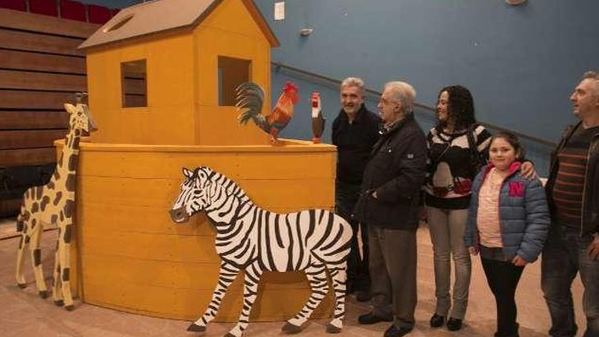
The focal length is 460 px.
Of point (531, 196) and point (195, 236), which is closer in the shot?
point (531, 196)

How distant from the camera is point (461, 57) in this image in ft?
18.1

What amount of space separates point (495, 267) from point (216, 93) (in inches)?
79.2

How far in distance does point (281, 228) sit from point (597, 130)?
1.73 metres

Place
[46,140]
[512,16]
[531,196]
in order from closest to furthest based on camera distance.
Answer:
[531,196], [512,16], [46,140]

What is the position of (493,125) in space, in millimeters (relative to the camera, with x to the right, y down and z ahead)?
(2257, -495, 5405)

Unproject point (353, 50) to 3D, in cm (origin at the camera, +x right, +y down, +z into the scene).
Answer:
(74, -161, 635)

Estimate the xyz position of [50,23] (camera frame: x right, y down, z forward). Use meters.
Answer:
(-3.52, -2.06, 6.62)

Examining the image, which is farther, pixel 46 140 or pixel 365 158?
pixel 46 140

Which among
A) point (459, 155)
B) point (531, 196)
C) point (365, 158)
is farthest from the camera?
point (365, 158)

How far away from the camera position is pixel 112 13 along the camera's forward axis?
7758 millimetres

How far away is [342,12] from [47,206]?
4.61m

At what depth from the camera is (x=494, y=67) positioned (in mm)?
5315

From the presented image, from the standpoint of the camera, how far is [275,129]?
291 cm

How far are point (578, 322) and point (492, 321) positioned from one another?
0.54 metres

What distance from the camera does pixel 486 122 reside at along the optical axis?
545 cm

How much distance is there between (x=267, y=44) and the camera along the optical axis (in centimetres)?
352

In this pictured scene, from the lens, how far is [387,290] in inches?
117

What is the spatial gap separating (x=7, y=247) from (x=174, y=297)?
9.03 ft

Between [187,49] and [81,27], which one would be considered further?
[81,27]

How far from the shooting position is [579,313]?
3.10m

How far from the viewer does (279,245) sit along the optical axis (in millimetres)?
2821

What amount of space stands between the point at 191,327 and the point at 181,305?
27 centimetres
